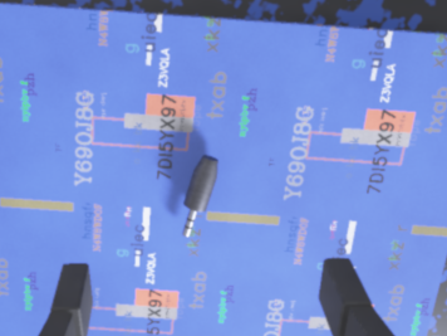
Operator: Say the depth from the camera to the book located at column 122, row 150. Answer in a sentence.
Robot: It's 210 mm away.
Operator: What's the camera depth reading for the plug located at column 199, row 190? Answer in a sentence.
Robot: The plug located at column 199, row 190 sits about 208 mm away.
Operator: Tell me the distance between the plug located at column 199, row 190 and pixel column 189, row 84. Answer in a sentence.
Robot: I'd say 43 mm.
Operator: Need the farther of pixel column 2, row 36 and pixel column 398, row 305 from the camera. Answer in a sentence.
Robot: Pixel column 398, row 305 is farther.
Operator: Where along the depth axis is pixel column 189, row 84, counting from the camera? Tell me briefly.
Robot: Depth: 204 mm.
